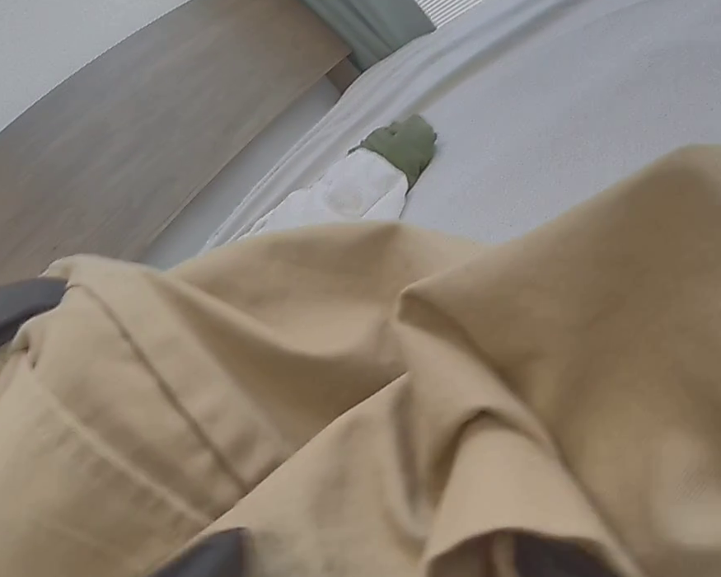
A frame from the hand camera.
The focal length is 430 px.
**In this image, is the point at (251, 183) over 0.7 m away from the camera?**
yes

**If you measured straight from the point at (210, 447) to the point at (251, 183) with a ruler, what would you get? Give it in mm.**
I get 1009 mm.

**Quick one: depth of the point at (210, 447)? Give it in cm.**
Approximately 10.6 cm.

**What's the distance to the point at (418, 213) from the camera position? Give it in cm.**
Maybe 29.8 cm.

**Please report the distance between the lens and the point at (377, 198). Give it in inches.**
That's 12.5 in.

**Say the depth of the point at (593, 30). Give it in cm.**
Roughly 31.7 cm.

